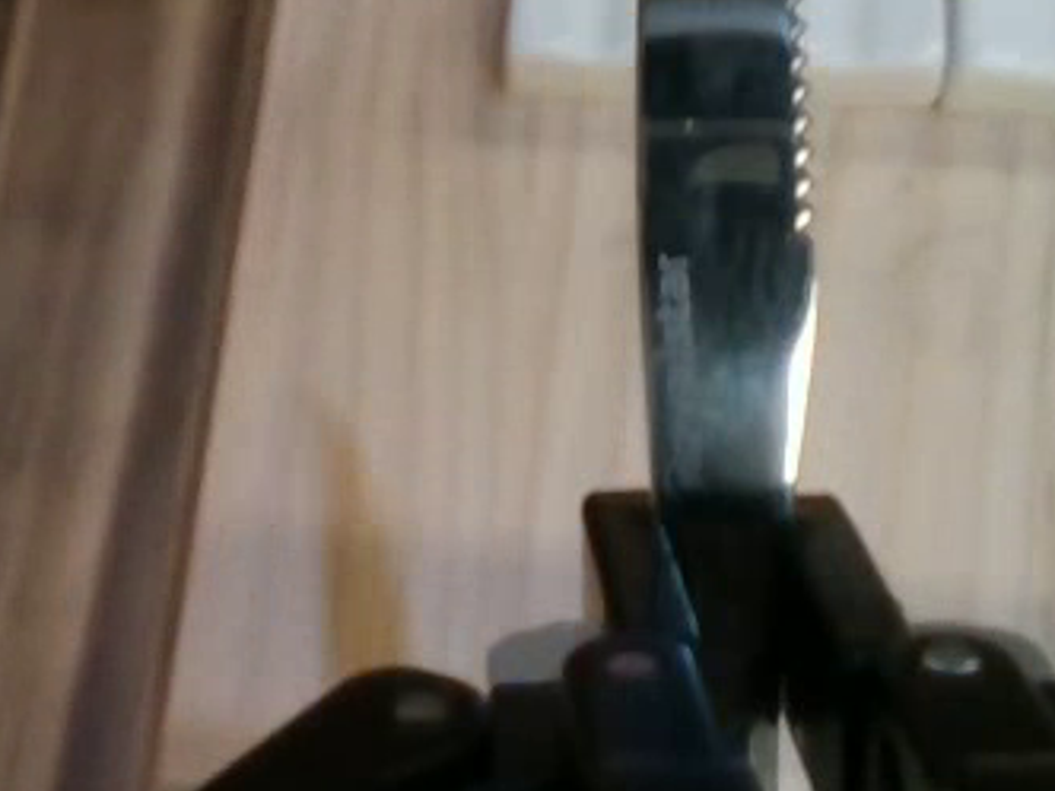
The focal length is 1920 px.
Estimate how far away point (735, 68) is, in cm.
16.7
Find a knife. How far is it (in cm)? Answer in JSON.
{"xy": [729, 287], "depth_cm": 16.8}
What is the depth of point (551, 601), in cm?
44.8
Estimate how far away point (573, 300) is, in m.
0.472
